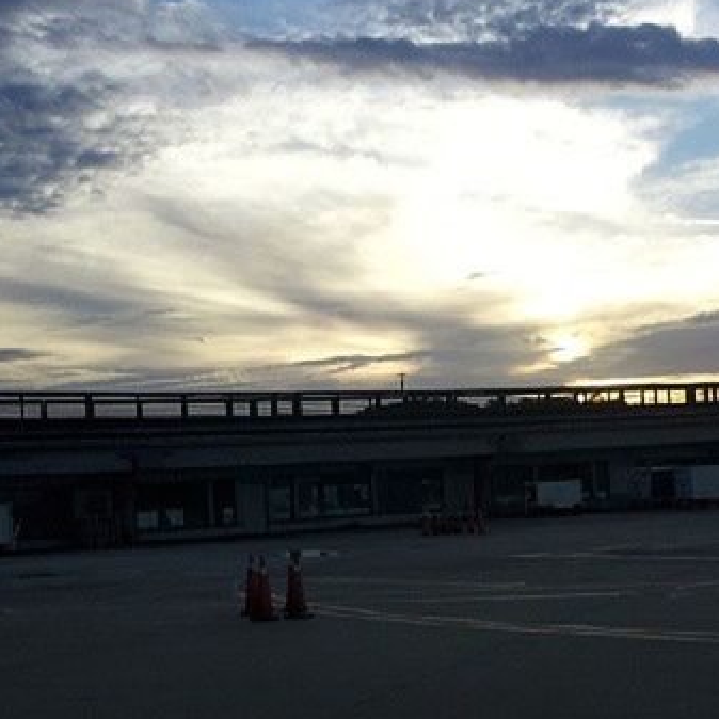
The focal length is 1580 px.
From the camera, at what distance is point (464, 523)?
5701 cm

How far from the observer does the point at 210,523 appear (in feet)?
227

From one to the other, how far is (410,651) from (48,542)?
152 feet

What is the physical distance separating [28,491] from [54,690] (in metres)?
48.8

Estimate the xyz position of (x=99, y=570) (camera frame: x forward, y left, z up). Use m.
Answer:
(41.95, 6.81, -5.51)

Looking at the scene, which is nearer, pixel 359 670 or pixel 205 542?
pixel 359 670

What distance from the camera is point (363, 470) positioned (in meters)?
77.9

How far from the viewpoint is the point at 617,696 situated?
562 inches

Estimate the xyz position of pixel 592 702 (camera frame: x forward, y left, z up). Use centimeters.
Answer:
(1402, -204, -300)

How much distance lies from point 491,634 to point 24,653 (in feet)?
19.6

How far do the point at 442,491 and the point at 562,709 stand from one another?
64777 mm

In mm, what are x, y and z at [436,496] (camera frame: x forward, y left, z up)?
(80359, -3891, -6882)

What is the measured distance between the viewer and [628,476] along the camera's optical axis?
80.0m

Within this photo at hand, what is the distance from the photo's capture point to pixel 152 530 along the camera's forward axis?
6742cm

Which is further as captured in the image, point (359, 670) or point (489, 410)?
point (489, 410)

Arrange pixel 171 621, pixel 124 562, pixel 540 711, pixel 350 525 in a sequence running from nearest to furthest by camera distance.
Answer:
pixel 540 711
pixel 171 621
pixel 124 562
pixel 350 525

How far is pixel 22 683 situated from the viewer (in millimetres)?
17348

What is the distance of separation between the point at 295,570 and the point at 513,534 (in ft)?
96.0

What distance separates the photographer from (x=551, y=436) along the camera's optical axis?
76076 millimetres

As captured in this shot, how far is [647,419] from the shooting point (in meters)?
79.1

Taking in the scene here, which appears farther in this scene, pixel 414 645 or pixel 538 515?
pixel 538 515

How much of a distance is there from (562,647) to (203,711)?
5.26 meters

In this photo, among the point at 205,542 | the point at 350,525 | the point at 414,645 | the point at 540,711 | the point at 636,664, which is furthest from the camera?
the point at 350,525
